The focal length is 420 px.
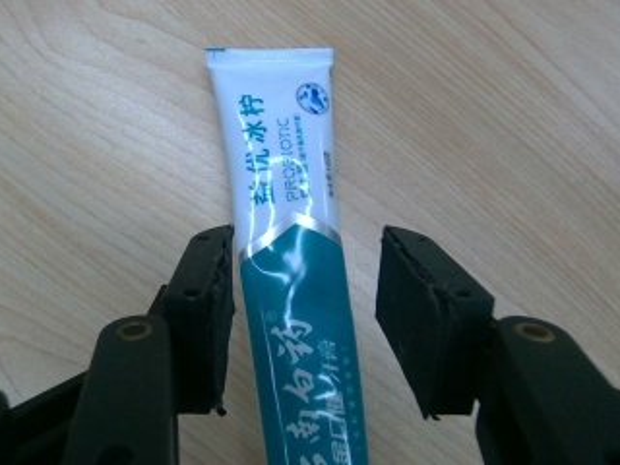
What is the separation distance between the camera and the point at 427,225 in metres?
0.163

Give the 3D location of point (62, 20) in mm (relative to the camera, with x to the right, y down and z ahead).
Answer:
(-93, -80, 150)

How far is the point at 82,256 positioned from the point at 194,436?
74 mm

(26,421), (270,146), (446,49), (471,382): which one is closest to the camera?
(26,421)

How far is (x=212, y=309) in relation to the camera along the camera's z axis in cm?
7.6

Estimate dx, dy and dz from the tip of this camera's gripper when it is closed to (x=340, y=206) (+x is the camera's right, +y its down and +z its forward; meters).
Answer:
(0.013, -0.016, 0.046)

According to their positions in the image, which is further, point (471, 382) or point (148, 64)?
point (148, 64)

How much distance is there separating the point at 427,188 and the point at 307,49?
0.224 ft

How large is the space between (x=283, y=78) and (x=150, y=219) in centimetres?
6.9

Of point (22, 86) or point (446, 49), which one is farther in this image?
point (446, 49)

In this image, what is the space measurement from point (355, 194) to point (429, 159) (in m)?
0.032

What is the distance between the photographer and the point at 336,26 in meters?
0.166

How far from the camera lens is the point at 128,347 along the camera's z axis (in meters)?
0.063

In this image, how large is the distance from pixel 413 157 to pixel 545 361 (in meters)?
0.111

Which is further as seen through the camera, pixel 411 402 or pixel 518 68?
pixel 518 68

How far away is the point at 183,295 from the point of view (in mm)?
72

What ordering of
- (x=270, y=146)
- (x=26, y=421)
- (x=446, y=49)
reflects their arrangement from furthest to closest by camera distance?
1. (x=446, y=49)
2. (x=270, y=146)
3. (x=26, y=421)

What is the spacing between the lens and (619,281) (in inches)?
6.76

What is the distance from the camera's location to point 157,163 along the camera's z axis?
15.0cm

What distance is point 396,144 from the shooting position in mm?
164

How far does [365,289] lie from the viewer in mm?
157

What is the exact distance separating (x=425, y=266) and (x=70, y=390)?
6.7cm

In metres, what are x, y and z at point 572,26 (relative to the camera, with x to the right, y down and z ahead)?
(0.106, -0.084, 0.180)

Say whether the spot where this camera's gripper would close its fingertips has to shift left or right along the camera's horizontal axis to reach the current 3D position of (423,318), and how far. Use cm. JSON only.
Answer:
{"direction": "right", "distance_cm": 2.3}

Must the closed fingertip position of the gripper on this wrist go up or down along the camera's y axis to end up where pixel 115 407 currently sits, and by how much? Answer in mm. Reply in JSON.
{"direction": "down", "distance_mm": 16}

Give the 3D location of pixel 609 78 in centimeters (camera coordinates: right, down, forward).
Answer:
(12.0, -6.2, 18.0)

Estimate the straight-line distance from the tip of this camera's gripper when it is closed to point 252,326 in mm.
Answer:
34
